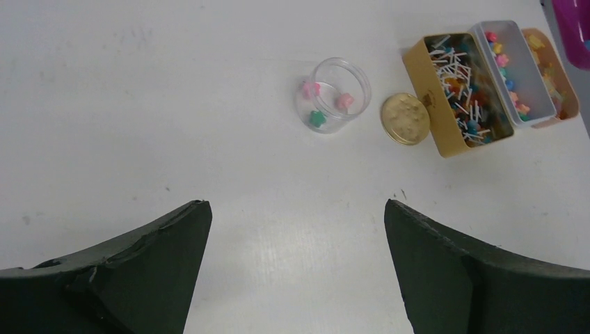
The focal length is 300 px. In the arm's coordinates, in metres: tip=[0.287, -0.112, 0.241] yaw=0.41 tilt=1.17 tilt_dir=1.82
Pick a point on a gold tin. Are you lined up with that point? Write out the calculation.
Gold tin: pixel (451, 145)
Spot straight below the gripper: (231, 233)
Offset right in the picture: about 0.315 m
Offset up in the picture: about 0.133 m
Picture right, in the arm's axes = (cos(yaw), sin(yaw)) = (cos(0.41), sin(0.41)) = (0.917, 0.399)
Picture up, in the arm's axes = (-sin(yaw), cos(yaw)) = (-0.399, 0.917)
Move = offset right * picture right + offset up * picture up = 0.315 * (0.917, 0.399) + 0.133 * (-0.399, 0.917) = (0.236, 0.248) m
Goal = tip + move = (0.287, -0.112) + (0.236, 0.248) = (0.523, 0.136) m
Distance to move = sqrt(0.236^2 + 0.248^2) = 0.342 m
Lined up (within 0.02 m)? 0.342 >= 0.02, so no
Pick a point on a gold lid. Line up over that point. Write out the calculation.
Gold lid: pixel (404, 114)
Spot straight below the gripper: (231, 233)
Offset right in the picture: about 0.248 m
Offset up in the picture: about 0.182 m
Picture right, in the arm's axes = (cos(yaw), sin(yaw)) = (cos(0.41), sin(0.41)) = (0.917, 0.399)
Picture up, in the arm's axes = (-sin(yaw), cos(yaw)) = (-0.399, 0.917)
Move = offset right * picture right + offset up * picture up = 0.248 * (0.917, 0.399) + 0.182 * (-0.399, 0.917) = (0.155, 0.266) m
Goal = tip + move = (0.287, -0.112) + (0.155, 0.266) = (0.442, 0.154) m
Distance to move = sqrt(0.155^2 + 0.266^2) = 0.308 m
Already lined up (within 0.02 m)? 0.308 >= 0.02, so no
